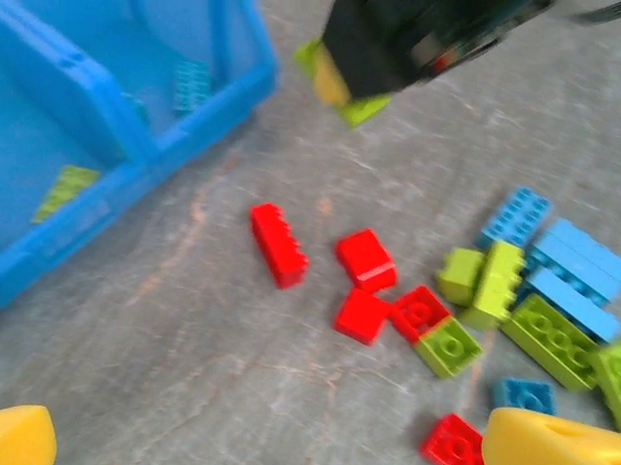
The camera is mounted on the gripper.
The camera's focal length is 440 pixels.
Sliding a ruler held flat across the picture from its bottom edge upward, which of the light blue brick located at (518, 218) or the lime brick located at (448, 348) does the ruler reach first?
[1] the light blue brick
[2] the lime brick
2
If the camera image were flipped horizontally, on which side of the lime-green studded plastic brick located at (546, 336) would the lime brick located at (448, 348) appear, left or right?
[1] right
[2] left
1
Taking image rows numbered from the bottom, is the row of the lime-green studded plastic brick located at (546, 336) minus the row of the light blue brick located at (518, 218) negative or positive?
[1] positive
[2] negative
2
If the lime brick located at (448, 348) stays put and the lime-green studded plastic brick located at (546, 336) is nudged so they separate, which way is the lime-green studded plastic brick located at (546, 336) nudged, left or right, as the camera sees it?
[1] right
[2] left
1
